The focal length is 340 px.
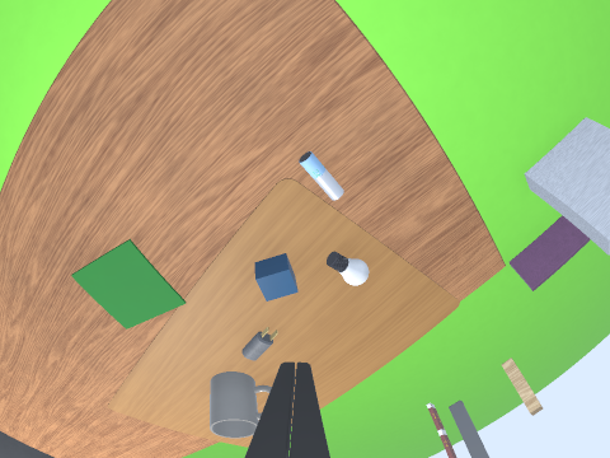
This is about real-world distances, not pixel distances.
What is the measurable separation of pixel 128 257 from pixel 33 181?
0.427ft

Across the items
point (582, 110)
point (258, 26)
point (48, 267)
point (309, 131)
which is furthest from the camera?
point (582, 110)

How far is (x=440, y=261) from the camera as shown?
39.2 centimetres

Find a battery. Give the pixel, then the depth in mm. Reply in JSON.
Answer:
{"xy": [320, 176], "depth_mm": 291}

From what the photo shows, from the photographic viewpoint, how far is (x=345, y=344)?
0.449 m

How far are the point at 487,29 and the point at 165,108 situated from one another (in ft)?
4.043

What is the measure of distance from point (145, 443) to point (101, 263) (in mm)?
519

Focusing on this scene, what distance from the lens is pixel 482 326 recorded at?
1964 mm

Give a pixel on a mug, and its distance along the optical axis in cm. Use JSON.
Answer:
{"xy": [234, 405], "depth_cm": 40.3}

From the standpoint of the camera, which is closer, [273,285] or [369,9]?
[273,285]

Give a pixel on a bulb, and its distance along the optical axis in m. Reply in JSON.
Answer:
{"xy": [348, 269], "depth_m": 0.342}

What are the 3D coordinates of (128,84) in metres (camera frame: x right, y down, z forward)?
(-0.145, -0.117, 0.234)

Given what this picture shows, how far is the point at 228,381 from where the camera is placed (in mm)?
435

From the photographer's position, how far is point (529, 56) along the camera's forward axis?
102.8 cm

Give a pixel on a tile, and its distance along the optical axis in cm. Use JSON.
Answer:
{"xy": [127, 285], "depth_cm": 33.7}

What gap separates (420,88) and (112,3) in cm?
108.9

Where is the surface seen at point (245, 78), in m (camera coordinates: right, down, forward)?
(-0.048, -0.120, 0.249)

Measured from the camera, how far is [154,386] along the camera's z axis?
1.482ft

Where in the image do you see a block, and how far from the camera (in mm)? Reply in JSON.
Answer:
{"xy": [276, 277], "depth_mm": 329}

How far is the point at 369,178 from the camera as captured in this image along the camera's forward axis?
31.6cm

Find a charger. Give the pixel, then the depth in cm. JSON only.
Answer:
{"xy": [258, 345], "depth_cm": 39.6}

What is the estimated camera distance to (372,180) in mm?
317
